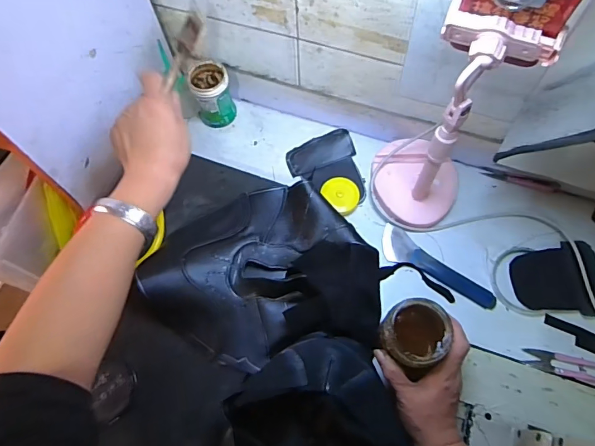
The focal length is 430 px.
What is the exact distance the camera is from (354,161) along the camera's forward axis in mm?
584

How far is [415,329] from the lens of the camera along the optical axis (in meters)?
0.469

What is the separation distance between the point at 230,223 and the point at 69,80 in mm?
227

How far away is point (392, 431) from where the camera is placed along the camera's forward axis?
1.374ft

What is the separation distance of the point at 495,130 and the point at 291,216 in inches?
10.46

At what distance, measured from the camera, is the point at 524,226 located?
0.532 metres

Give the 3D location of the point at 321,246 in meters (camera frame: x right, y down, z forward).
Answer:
(0.027, 0.026, 0.478)

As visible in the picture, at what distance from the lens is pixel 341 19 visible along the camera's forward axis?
1.554 ft

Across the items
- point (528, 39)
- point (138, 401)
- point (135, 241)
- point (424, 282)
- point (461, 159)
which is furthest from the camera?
point (461, 159)

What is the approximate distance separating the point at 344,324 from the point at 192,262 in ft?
0.609

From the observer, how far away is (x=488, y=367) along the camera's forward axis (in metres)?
0.472

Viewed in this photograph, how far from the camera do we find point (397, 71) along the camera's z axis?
503 millimetres

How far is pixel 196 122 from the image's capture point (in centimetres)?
63.1

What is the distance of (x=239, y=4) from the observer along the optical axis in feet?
1.675

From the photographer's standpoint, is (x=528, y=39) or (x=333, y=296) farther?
(x=333, y=296)

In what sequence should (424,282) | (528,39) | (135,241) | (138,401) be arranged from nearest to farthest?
(528,39) < (135,241) < (138,401) < (424,282)

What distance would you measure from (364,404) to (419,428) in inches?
2.20

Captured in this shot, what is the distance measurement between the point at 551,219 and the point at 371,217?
0.738 feet

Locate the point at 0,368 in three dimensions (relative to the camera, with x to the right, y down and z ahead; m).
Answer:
(-0.203, 0.100, 0.302)

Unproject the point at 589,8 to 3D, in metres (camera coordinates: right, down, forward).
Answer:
(0.250, -0.184, 0.359)

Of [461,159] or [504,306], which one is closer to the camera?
[504,306]

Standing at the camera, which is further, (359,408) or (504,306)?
(504,306)

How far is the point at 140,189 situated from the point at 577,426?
1.663ft
